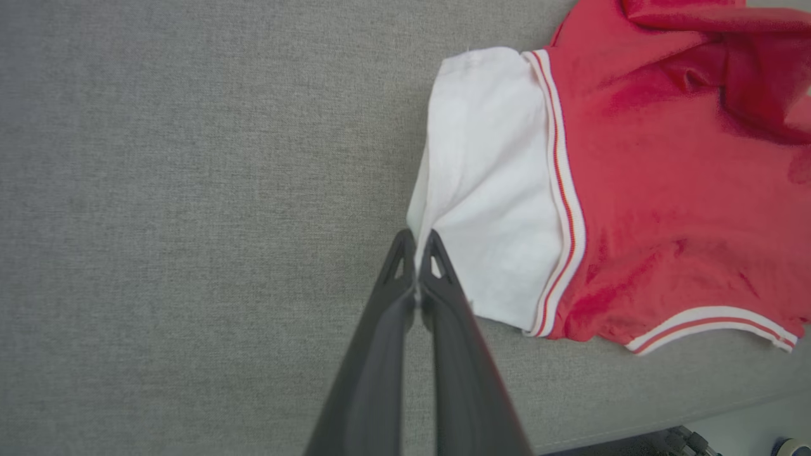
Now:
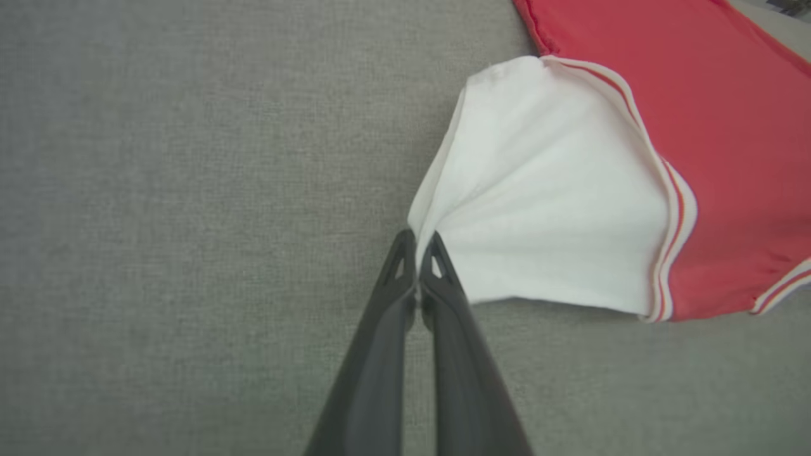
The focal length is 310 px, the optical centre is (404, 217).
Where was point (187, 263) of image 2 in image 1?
[120, 146]
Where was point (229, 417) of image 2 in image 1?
[150, 277]
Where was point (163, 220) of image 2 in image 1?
[101, 108]
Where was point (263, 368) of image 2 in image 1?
[181, 240]
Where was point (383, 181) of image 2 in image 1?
[306, 87]
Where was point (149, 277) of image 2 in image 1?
[87, 156]
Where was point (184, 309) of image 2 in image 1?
[116, 185]
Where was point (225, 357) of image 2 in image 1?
[149, 228]
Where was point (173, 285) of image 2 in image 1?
[107, 164]
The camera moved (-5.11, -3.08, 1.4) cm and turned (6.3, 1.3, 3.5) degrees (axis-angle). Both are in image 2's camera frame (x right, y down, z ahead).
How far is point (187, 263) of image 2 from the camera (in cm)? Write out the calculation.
Same point in image 1: (120, 146)
Lens distortion: too large to triangulate
Depth ~ 13.6 cm
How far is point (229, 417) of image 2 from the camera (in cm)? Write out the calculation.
Same point in image 1: (150, 277)
Lens distortion: small
With the camera's turn undone = (150, 277) rotated by (-6.3, -1.3, -3.5) degrees = (135, 331)
Disparity in x = 135 - 229 = -94 px
Pixels from centre = 135 - 404 = -269 px
Depth = (focal length * move right - pixels from centre * move ahead) / disparity = (310 * (-5.11) - (-269) * 1.4) / (-94) = (-1584.1 - (-376.6)) / (-94) = -1207.5 / (-94) = 12.8 cm
